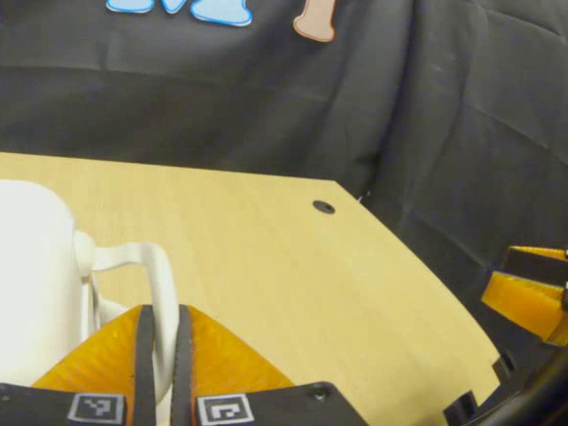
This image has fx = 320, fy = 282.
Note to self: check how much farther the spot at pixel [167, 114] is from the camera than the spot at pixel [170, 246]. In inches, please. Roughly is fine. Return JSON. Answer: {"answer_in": 11}
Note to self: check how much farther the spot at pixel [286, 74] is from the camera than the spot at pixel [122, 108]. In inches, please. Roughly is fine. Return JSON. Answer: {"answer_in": 5}
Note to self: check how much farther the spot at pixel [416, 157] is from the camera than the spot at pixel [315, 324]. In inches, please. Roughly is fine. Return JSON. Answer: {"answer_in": 19}
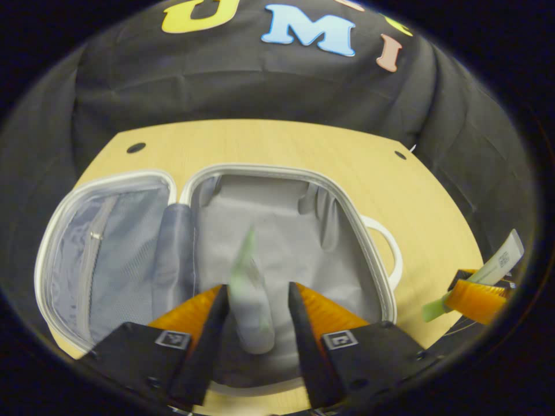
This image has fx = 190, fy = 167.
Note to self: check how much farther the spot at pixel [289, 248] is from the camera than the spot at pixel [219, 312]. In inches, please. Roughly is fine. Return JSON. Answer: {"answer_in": 6}
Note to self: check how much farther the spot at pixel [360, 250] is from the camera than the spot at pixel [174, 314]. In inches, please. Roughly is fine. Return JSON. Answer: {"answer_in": 5}
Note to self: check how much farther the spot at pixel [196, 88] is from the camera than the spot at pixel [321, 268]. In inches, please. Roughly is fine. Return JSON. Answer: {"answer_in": 12}
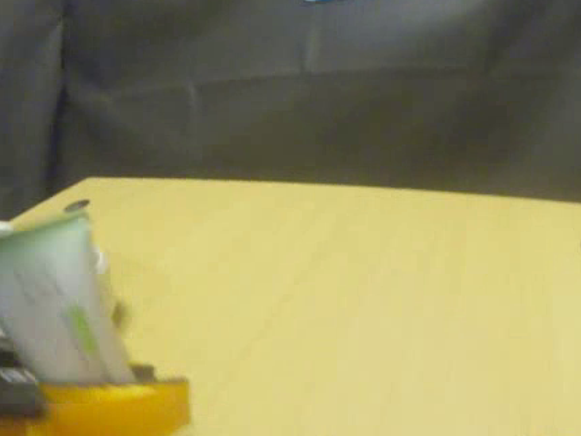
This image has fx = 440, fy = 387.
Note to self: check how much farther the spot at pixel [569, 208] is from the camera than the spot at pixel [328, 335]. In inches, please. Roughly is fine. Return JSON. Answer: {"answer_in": 7}
